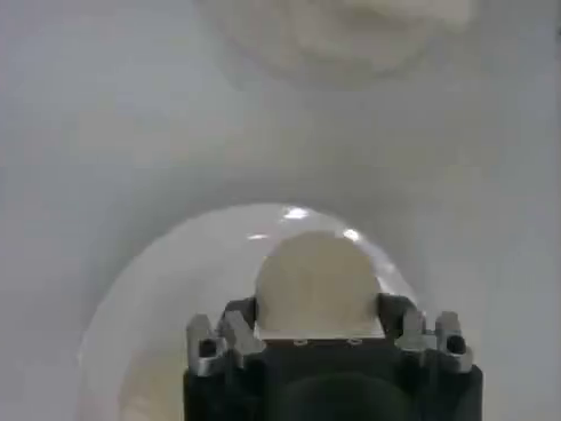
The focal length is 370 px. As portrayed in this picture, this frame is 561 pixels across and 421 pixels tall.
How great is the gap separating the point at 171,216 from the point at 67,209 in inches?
3.33

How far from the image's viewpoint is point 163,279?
31.4 cm

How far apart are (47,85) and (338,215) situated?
0.28 m

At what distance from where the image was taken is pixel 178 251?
0.31 meters

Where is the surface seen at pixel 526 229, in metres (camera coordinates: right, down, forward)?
(0.256, 0.020, 0.372)

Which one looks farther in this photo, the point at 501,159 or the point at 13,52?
the point at 501,159

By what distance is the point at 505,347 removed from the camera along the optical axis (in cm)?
36.2

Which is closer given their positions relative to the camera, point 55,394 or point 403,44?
point 55,394

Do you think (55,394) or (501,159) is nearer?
(55,394)

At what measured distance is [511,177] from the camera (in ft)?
1.22

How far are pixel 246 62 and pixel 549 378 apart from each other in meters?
0.44

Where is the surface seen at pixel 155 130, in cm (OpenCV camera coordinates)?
(-10.8, -6.9, 33.2)

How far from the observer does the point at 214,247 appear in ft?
1.05

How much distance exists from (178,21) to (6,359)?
31.9 centimetres

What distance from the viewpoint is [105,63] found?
33.3 centimetres

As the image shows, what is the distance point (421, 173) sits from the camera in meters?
0.36

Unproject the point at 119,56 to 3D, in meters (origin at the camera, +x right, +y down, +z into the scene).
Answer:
(-0.141, -0.134, 0.334)

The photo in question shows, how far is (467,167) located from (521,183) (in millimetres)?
65

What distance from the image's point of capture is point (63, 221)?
318 millimetres

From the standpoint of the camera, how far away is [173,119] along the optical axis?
0.34 meters

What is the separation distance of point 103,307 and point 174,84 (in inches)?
7.83
